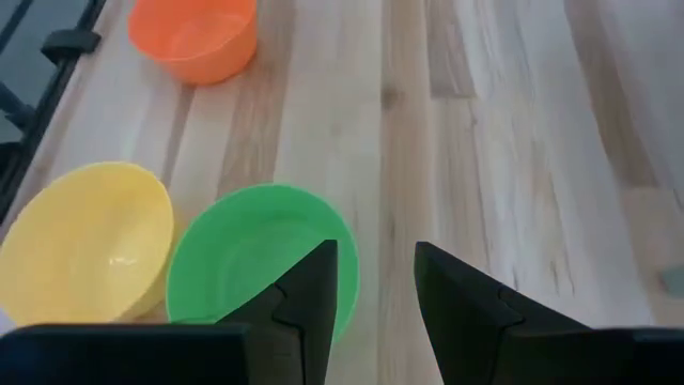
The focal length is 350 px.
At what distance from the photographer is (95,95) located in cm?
34.5

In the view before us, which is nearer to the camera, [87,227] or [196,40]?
[87,227]

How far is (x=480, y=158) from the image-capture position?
277 mm

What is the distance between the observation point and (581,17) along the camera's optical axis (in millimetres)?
326

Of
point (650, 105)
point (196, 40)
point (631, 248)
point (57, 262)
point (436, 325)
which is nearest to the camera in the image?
point (436, 325)

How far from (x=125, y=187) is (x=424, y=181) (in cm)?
23.5

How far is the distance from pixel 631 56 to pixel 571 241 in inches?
7.45

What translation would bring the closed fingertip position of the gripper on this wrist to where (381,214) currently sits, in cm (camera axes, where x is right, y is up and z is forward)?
(1.6, 0.4, 15.7)

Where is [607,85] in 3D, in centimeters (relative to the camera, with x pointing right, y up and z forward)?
(22.4, 9.4, 29.3)

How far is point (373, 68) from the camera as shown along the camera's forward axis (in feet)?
1.065

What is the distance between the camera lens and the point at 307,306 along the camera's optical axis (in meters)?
0.065

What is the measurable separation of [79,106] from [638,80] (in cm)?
51.7

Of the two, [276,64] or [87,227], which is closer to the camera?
[87,227]

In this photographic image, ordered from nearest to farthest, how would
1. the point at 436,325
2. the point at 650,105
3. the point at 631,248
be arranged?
1. the point at 436,325
2. the point at 631,248
3. the point at 650,105

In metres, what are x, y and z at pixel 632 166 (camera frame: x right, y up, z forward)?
(0.219, 0.022, 0.262)

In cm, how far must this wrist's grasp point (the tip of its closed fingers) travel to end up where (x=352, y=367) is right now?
15.0

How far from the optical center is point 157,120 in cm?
32.4

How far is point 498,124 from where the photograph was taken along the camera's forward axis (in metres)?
0.288

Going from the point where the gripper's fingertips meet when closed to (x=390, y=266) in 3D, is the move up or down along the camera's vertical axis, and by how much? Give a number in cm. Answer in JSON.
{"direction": "down", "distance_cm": 3.3}

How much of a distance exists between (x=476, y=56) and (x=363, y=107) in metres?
0.117

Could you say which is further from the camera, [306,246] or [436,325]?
[306,246]

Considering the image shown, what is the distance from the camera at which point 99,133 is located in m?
0.325

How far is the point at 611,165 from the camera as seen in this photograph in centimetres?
26.4

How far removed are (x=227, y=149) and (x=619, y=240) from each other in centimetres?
31.2

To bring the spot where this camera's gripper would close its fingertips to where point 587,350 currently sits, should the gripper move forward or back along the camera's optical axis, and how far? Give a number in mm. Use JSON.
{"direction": "back", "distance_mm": 68}

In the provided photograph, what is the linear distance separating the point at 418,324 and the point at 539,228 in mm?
112

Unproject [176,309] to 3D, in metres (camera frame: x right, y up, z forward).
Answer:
(-0.102, -0.069, 0.207)
